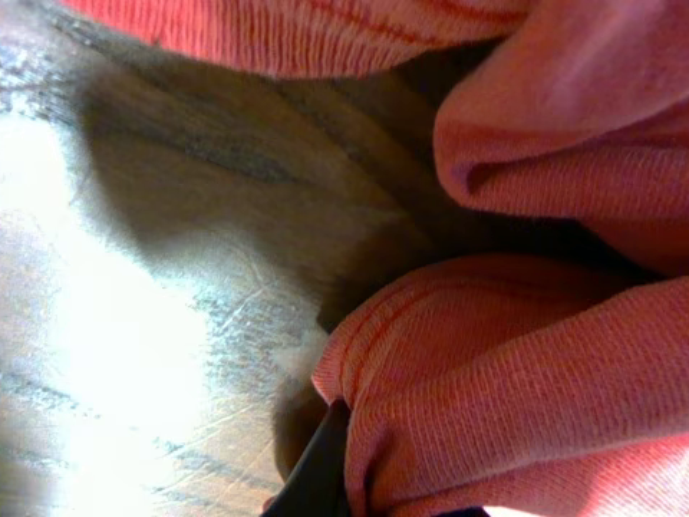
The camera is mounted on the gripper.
| far object the spot at pixel (540, 437) vs the spot at pixel (226, 395) | the spot at pixel (226, 395) |
| the spot at pixel (326, 351) depth | 0.092m |
| nearer to lens (the spot at pixel (567, 448) / the spot at pixel (401, 253)) | the spot at pixel (567, 448) |
| larger camera distance the spot at pixel (546, 361) or the spot at pixel (203, 399) | the spot at pixel (203, 399) |
| range the spot at pixel (567, 448) to the spot at pixel (540, 437) | 0.005m |
| distance from the spot at pixel (326, 351) to the spot at pixel (546, 361) | 0.044m |
